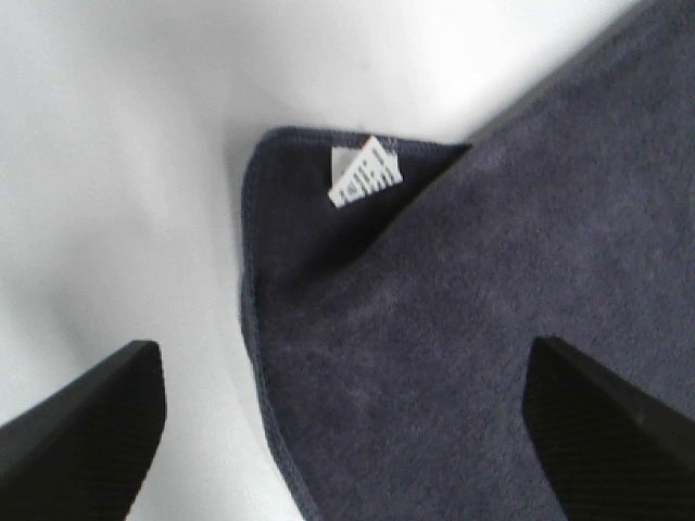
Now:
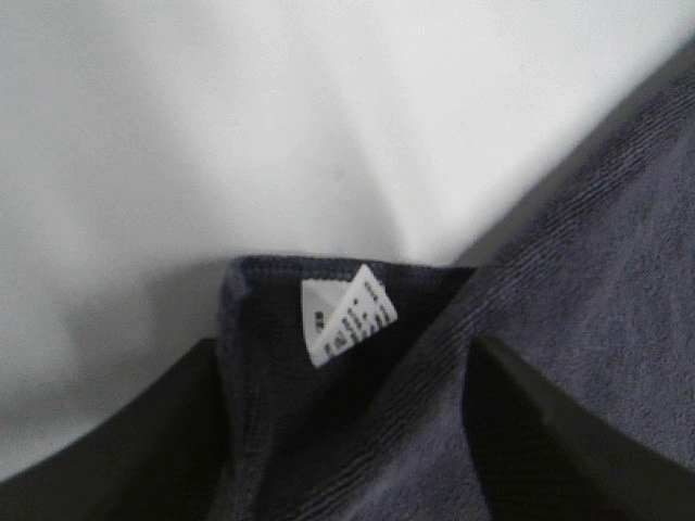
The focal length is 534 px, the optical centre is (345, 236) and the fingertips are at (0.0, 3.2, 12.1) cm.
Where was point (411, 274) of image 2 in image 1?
[420, 148]
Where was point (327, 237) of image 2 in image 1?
[353, 115]
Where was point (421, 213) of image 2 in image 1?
[431, 100]
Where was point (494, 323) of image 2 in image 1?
[482, 183]
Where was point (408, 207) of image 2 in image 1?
[420, 95]
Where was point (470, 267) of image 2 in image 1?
[470, 143]
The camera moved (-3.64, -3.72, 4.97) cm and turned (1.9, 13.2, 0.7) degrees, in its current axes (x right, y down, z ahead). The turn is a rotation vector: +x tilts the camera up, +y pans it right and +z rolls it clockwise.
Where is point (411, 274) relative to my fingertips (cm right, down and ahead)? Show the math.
In image 1: (420, 148)
Lens distortion: small
Corrected for the turn = (420, 148) rotated by (-1.9, -13.2, -0.7) degrees = (295, 166)
Disparity in x = 295 - 411 = -116 px
Pixels from centre = 295 - 345 = -50 px
Depth = (focal length · move right - pixels from centre · move ahead) / disparity = (534 · (-3.64) - (-50) · 4.97) / (-116) = (-1943.76 - (-248.5)) / (-116) = -1695.26 / (-116) = 14.6 cm
Right of the camera = (x - centre x) · depth / focal length = (411 - 345) · 14.6 / 534 = 1.8 cm
Down from the camera = (y - centre y) · depth / focal length = (274 - 236) · 14.6 / 534 = 1.0 cm
From the fingertips = (right, down, depth) - fingertips = (1.8, 1.0, 14.6) - (0.0, 3.2, 12.1) = (1.8, -2.2, 2.5) cm
If I closed now, would that point be between the fingertips? no
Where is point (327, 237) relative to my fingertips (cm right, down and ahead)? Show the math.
In image 1: (353, 115)
Lens distortion: small
Corrected for the turn = (353, 115) rotated by (-1.9, -13.2, -0.7) degrees = (227, 132)
Disparity in y = 132 - 237 = -105 px
Pixels from centre = 132 - 236 = -104 px
Depth = (focal length · move down - pixels from centre · move ahead) / disparity = (534 · (-3.72) - (-104) · 4.97) / (-105) = (-1986.48 - (-516.88)) / (-105) = -1469.6 / (-105) = 14.0 cm
Right of the camera = (x - centre x) · depth / focal length = (327 - 345) · 14.0 / 534 = -0.5 cm
Down from the camera = (y - centre y) · depth / focal length = (237 - 236) · 14.0 / 534 = 0.0 cm
From the fingertips = (right, down, depth) - fingertips = (-0.5, 0.0, 14.0) - (0.0, 3.2, 12.1) = (-0.5, -3.2, 1.9) cm
If I closed now, would that point be between the fingertips? no
